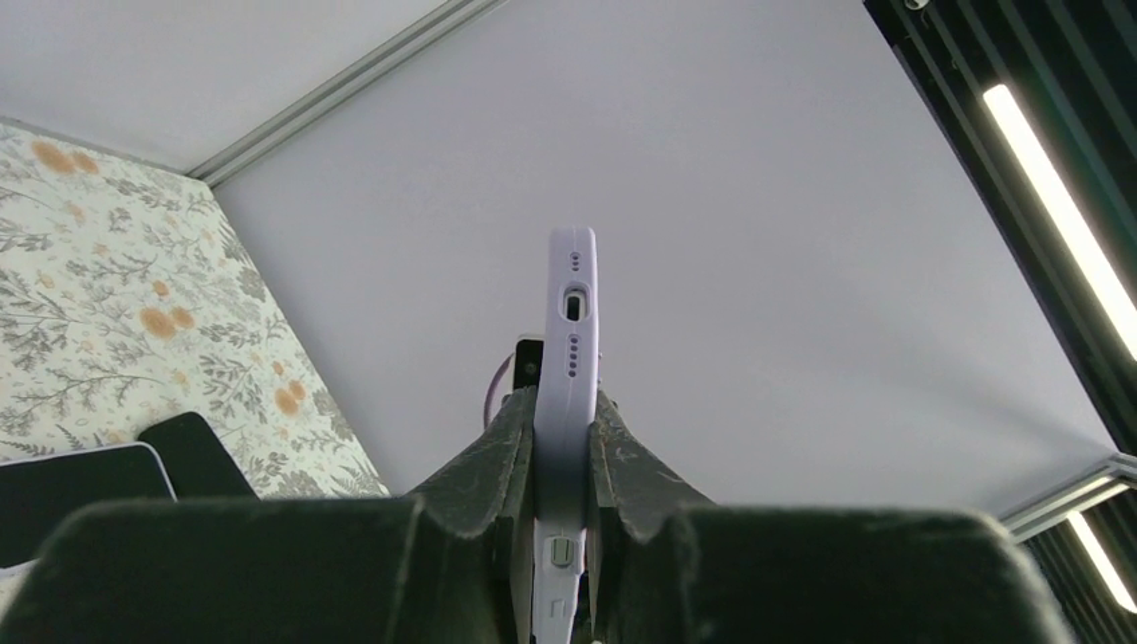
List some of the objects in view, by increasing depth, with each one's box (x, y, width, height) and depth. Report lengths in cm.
1. black smartphone: [0, 443, 176, 129], 40.0 cm
2. black smartphone: [138, 412, 119, 87], 54.1 cm
3. white tube light: [983, 85, 154, 275], 222.4 cm

